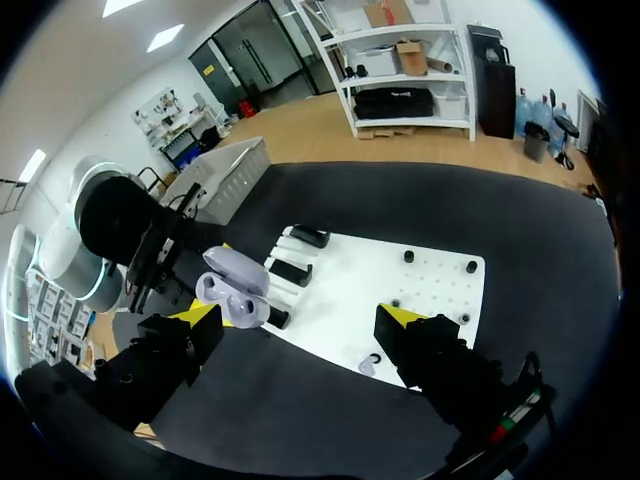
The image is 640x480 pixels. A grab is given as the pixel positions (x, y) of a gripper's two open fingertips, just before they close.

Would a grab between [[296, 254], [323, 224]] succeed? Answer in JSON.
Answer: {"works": true}

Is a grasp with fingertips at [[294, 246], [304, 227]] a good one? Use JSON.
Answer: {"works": true}

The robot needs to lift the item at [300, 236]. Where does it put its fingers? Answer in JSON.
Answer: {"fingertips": [[305, 251], [319, 228]]}

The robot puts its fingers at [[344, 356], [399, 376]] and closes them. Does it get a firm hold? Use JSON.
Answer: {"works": true}

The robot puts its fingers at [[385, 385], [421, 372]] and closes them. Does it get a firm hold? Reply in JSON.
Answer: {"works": false, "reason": "misses"}

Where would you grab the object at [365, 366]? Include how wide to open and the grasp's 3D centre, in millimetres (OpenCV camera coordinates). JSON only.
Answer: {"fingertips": [[350, 371], [389, 362]], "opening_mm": 40, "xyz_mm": [61, 131, 170]}

